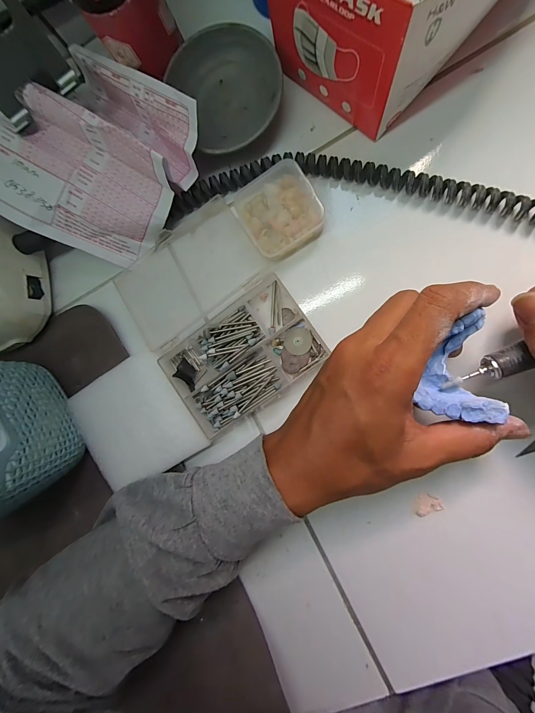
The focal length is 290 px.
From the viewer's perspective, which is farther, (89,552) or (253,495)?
(89,552)

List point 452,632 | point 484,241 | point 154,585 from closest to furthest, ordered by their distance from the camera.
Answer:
point 154,585 < point 484,241 < point 452,632

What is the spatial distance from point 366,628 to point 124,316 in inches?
12.56

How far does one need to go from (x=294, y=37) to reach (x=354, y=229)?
4.98 inches

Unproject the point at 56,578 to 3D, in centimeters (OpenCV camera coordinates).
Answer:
(-14.3, 15.0, 20.5)

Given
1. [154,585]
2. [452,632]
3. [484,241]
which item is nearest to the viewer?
[154,585]

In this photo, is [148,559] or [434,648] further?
[434,648]

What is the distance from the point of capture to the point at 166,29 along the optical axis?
0.652ft

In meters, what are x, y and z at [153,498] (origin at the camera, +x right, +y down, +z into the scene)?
(-0.080, 0.099, 0.212)

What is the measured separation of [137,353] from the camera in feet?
0.80

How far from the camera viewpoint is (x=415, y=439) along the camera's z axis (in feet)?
0.55

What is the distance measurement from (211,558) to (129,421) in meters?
0.12

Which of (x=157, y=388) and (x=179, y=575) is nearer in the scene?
(x=179, y=575)

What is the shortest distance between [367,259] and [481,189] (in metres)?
0.08

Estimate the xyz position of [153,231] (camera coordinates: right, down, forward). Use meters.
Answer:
(-0.093, -0.102, 0.236)

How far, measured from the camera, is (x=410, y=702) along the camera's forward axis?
9.23 inches

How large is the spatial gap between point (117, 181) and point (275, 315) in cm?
15.8

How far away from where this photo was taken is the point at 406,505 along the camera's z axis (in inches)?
8.79

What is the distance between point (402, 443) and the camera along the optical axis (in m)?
0.16

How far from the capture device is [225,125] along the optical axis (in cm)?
22.7

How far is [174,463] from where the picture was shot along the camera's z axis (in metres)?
0.24

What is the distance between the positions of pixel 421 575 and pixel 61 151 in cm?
42.3

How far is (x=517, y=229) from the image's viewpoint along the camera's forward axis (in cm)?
20.1
